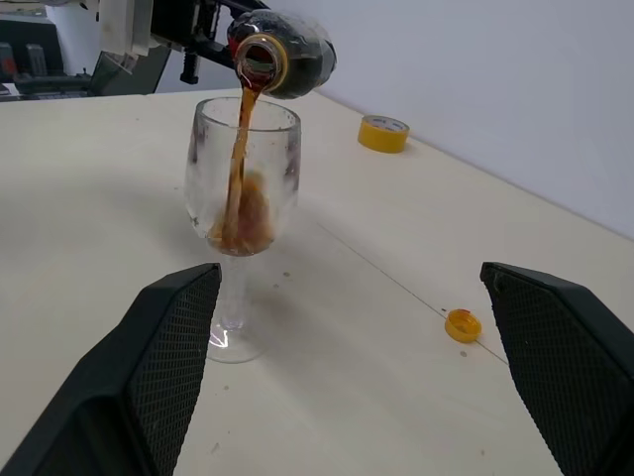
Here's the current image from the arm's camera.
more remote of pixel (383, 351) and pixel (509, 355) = pixel (383, 351)
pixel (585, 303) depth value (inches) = 2.8
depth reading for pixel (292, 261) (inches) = 15.4
